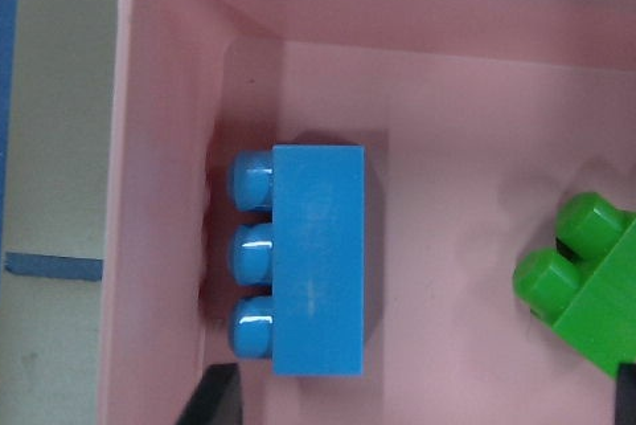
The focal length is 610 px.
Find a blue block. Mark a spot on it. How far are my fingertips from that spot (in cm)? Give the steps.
Where the fingertips would meet: at (433, 372), depth ≈ 16.0 cm
Blue block: at (307, 252), depth ≈ 25.8 cm
Forward = object depth - fingertip depth = 25.8 - 16.0 = 9.8 cm
Right of the fingertips ≈ -4.5 cm
Down from the fingertips ≈ -1.5 cm
Total distance = sqrt(forward^2 + right^2 + down^2) = sqrt(9.8^2 + (-4.5)^2 + (-1.5)^2) = 10.9 cm
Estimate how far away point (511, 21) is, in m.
0.230
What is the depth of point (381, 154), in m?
0.292
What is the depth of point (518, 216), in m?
0.297
